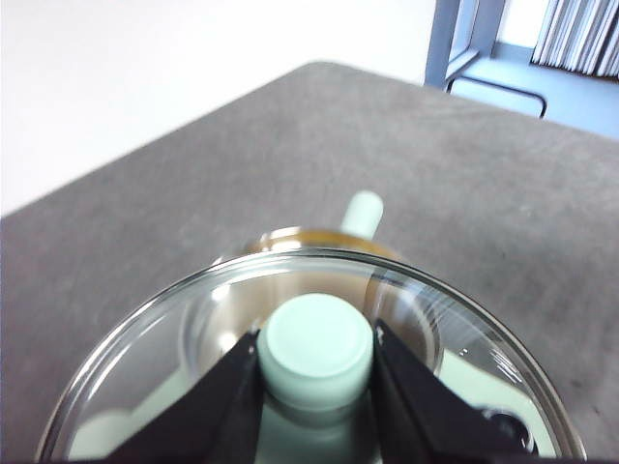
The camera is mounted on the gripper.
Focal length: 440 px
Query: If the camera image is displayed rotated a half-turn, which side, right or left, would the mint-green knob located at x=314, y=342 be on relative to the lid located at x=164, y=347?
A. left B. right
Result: A
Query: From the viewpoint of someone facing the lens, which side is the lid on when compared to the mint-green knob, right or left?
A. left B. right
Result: B
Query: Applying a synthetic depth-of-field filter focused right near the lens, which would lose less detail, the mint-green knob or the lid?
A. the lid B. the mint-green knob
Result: B
